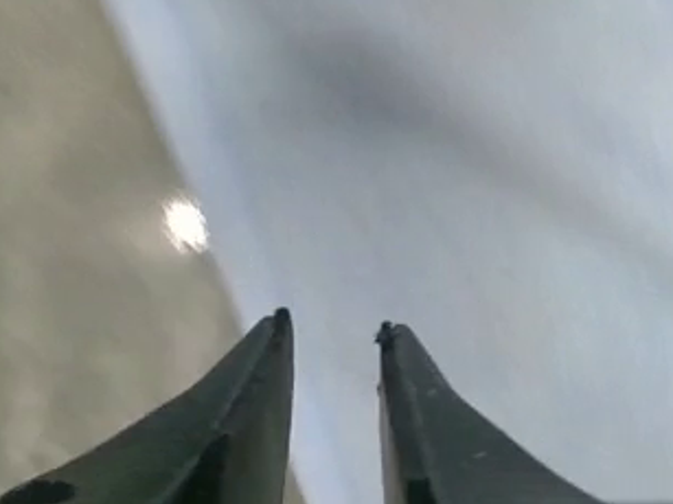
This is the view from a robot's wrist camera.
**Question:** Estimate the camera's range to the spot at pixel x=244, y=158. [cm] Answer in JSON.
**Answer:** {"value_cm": 23.6}

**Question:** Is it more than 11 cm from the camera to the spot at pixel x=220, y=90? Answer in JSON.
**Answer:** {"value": true}

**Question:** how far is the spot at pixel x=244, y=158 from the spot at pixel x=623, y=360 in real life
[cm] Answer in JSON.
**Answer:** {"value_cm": 13.3}

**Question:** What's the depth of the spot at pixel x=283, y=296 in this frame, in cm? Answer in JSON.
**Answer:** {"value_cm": 25.2}

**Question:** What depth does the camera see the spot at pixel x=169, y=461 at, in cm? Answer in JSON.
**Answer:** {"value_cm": 8.5}

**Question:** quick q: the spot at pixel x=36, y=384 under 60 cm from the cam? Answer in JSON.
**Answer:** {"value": true}

